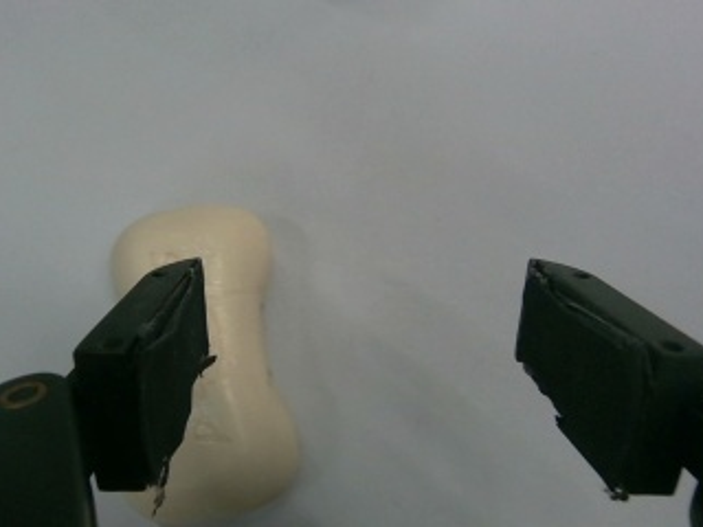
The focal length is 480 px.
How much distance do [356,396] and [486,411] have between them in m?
0.043

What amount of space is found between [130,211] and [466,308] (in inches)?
4.94

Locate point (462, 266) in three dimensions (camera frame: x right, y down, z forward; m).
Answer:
(0.039, 0.001, 0.172)

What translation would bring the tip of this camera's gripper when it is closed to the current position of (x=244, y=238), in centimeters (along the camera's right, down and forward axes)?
(-3.4, -1.6, 2.9)

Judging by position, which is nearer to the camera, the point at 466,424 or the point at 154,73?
the point at 466,424

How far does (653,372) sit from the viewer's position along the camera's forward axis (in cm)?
6.8

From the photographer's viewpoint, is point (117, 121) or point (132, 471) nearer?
point (132, 471)

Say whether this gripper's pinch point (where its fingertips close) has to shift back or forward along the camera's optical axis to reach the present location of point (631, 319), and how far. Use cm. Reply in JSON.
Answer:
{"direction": "back", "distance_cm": 3.7}

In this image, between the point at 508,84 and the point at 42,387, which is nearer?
the point at 42,387

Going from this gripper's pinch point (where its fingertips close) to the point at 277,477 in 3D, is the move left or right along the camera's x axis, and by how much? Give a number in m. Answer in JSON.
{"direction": "left", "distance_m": 0.022}

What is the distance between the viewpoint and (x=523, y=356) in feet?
0.321

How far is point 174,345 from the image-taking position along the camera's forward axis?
7.8cm

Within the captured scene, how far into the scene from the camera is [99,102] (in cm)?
18.1

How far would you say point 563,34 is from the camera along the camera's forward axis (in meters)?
0.202

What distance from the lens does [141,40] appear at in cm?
19.0

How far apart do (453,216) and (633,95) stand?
0.302ft

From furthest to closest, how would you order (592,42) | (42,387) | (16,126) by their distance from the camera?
(592,42) > (16,126) > (42,387)

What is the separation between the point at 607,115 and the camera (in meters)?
0.193

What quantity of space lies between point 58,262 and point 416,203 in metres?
0.131

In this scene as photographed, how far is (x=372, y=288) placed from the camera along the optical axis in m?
0.167

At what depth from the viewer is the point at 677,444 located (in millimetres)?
70

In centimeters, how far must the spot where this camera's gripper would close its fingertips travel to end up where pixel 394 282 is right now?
5.7

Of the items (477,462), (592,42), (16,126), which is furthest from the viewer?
(592,42)

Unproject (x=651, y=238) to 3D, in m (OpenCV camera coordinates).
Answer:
(0.109, -0.009, 0.180)

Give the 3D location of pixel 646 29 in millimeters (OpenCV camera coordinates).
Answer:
(123, -97, 205)

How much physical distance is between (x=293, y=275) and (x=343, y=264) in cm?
1.8
